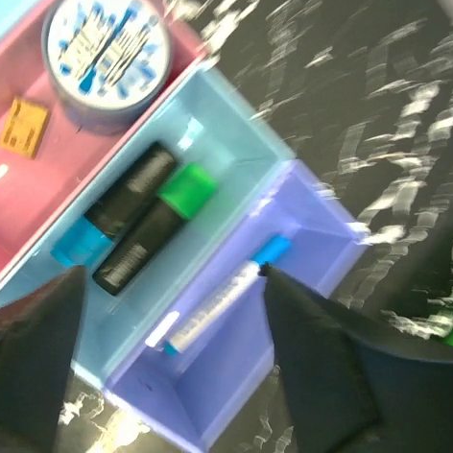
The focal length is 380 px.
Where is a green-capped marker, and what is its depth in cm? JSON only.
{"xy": [154, 227], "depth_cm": 25.5}
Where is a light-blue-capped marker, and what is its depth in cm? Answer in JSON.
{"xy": [116, 208], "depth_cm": 24.9}
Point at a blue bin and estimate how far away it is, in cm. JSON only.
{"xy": [235, 136], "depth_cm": 24.2}
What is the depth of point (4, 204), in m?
0.24
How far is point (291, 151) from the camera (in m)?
0.30
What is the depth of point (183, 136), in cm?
27.0
